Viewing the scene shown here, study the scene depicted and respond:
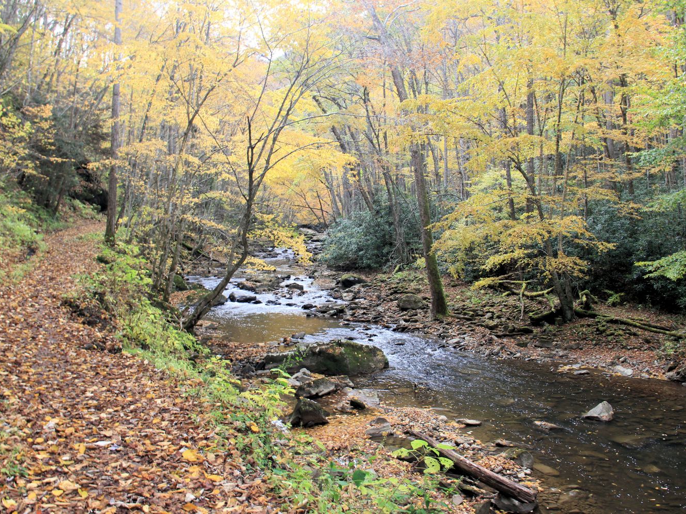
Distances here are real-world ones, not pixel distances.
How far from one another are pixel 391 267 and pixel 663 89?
13.3 m

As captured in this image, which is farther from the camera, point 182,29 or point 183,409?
point 182,29

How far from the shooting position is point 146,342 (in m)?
7.64

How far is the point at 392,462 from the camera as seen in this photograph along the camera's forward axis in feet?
17.5

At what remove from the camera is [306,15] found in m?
8.42

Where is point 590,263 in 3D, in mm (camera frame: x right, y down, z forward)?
(7638, 216, 13232)

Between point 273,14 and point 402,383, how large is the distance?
26.2 feet

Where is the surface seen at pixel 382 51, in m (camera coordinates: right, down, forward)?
(1.20, -6.37, 13.04)

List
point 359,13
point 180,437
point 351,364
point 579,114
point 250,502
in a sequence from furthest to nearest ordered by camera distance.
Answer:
point 359,13 → point 579,114 → point 351,364 → point 180,437 → point 250,502

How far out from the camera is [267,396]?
4.99 metres

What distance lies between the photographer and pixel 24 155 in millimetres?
13797

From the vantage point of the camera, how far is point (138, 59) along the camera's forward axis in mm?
10058

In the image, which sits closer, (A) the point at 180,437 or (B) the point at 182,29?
(A) the point at 180,437

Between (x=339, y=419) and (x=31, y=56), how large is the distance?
1928 centimetres

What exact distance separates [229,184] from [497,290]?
13.3m

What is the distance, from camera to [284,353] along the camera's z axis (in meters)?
9.55

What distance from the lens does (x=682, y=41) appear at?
8679mm

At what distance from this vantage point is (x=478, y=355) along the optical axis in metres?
10.6

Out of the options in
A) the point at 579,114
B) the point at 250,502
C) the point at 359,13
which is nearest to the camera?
the point at 250,502

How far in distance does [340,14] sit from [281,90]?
3.13 m

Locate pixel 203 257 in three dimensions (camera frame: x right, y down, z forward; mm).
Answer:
(-7592, 16, 22446)

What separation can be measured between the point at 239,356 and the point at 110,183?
27.3ft
